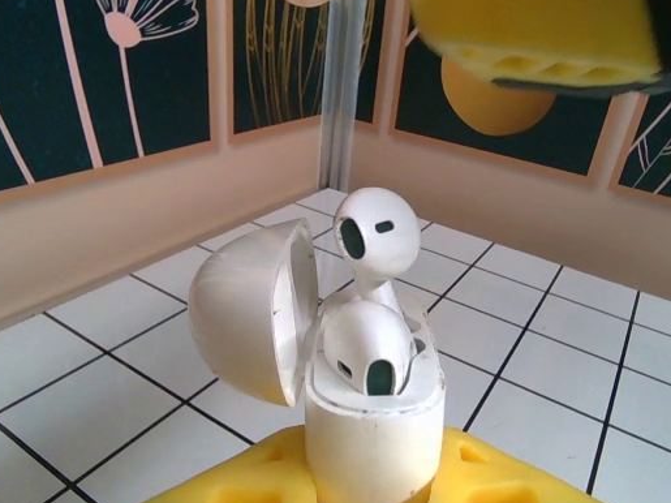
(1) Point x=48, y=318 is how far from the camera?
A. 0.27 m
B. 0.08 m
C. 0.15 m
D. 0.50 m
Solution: D
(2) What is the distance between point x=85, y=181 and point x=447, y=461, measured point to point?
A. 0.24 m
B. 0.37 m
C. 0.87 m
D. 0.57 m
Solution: D
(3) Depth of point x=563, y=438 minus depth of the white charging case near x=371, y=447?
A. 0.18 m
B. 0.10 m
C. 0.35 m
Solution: C
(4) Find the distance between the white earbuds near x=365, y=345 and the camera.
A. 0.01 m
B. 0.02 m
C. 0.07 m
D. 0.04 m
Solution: C
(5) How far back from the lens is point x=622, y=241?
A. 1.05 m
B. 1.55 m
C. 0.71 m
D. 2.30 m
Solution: C
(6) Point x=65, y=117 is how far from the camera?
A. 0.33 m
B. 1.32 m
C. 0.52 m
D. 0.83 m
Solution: C
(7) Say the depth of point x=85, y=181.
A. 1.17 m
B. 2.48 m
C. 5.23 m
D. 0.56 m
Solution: D
